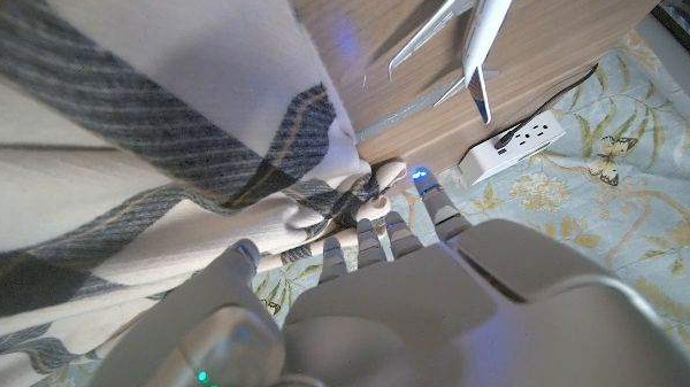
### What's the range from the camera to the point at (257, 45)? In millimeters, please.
116 millimeters.

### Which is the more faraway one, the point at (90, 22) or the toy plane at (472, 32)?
It's the toy plane at (472, 32).

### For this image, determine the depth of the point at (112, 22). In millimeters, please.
Estimated at 80 millimeters.

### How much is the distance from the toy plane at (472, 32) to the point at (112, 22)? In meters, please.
It comes to 0.166 meters.

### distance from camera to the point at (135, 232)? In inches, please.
6.8 inches or so.

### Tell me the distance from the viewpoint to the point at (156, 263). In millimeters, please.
I'd say 169 millimeters.

